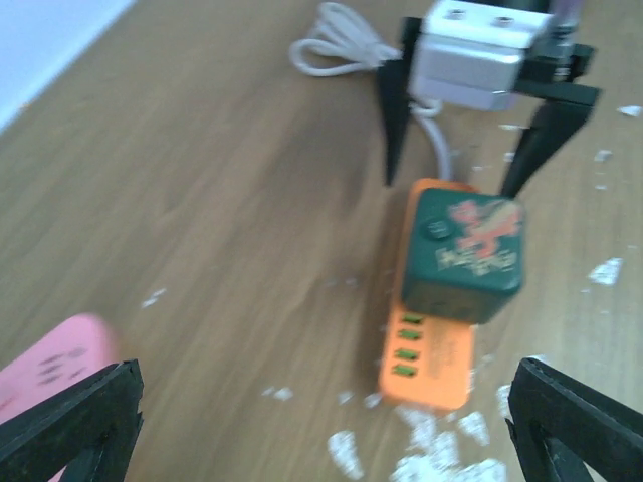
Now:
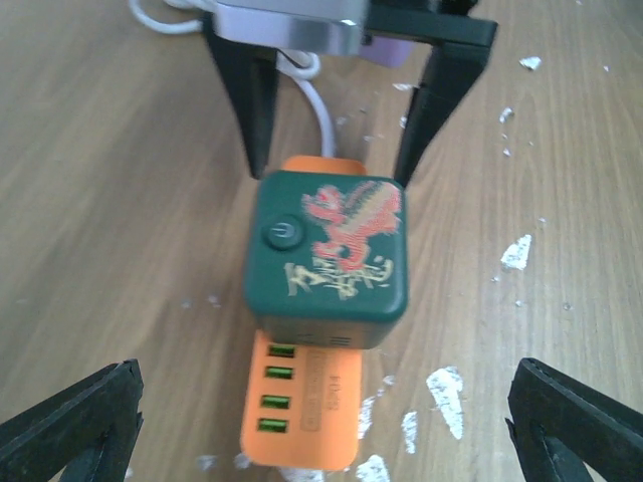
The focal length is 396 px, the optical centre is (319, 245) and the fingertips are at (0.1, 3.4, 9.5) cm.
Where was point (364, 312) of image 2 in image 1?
[492, 286]
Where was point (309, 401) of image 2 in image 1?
[433, 357]
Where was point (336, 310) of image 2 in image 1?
[470, 283]
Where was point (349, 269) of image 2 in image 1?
[482, 257]
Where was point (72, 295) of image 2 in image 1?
[247, 267]
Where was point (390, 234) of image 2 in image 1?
[514, 236]
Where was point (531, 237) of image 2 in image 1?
[620, 260]
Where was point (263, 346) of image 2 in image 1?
[398, 315]
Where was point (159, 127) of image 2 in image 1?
[308, 148]
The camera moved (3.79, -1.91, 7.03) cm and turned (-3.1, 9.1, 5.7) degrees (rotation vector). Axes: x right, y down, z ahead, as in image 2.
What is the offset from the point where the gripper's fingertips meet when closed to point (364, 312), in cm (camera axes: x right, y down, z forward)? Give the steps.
In image 1: (492, 286)
Lens distortion: small
With the camera's turn undone = (492, 286) rotated by (3.1, -9.1, -5.7) degrees = (423, 249)
Parallax in y = 249 - 312 = -63 px
Pixels from centre = 249 - 245 = 4 px
Depth = (focal length × move down - pixels from centre × move ahead) / parallax = (396 × (-1.91) - 4 × 7.03) / (-63) = (-756.36 - 28.12) / (-63) = -784.48 / (-63) = 12.5 cm
Right of the camera = (x - centre x) × depth / focal length = (364 - 319) × 12.5 / 396 = 1.4 cm
Down from the camera = (y - centre y) × depth / focal length = (312 - 245) × 12.5 / 396 = 2.1 cm
Offset = (right, down, depth) - fingertips = (1.4, 2.1, 12.5) - (0.1, 3.4, 9.5) = (1.3, -1.3, 3.0) cm
Between the fingers? no
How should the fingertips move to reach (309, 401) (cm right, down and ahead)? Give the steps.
In image 1: (433, 357)
Lens distortion: small
With the camera's turn undone = (433, 357) rotated by (3.1, -9.1, -5.7) degrees = (375, 323)
Parallax in y = 323 - 401 = -78 px
Pixels from centre = 323 - 245 = 78 px
Depth = (focal length × move down - pixels from centre × move ahead) / parallax = (396 × (-1.91) - 78 × 7.03) / (-78) = (-756.36 - 548.34) / (-78) = -1304.7 / (-78) = 16.7 cm
Right of the camera = (x - centre x) × depth / focal length = (309 - 319) × 16.7 / 396 = -0.4 cm
Down from the camera = (y - centre y) × depth / focal length = (401 - 245) × 16.7 / 396 = 6.6 cm
Offset = (right, down, depth) - fingertips = (-0.4, 6.6, 16.7) - (0.1, 3.4, 9.5) = (-0.5, 3.2, 7.2) cm
Between the fingers? no
